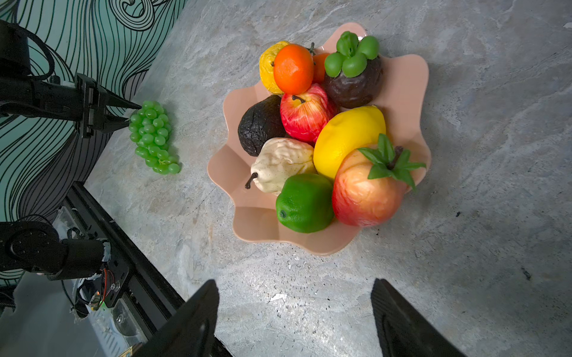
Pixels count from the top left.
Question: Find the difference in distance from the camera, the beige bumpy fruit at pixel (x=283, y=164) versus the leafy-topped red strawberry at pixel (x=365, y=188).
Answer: 7.2 centimetres.

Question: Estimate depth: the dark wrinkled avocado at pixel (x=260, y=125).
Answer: 23.5 centimetres.

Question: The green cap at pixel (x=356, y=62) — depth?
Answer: 18.0 centimetres.

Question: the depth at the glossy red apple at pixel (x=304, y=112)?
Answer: 21.5 centimetres.

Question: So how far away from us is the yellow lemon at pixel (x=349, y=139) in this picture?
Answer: 18.2 centimetres.

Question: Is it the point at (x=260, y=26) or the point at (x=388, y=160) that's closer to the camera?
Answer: The point at (x=388, y=160).

